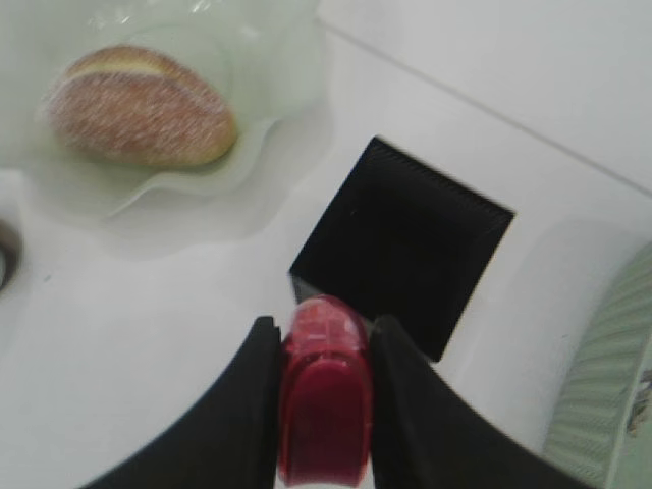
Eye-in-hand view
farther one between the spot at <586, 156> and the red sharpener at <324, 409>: spot at <586, 156>
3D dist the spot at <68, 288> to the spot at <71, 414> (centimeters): 7.3
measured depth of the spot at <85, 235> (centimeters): 31.9
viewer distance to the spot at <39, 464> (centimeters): 28.0
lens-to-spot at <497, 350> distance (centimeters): 30.4
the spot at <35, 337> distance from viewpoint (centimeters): 30.1
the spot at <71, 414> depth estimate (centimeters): 28.9
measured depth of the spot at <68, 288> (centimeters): 31.0
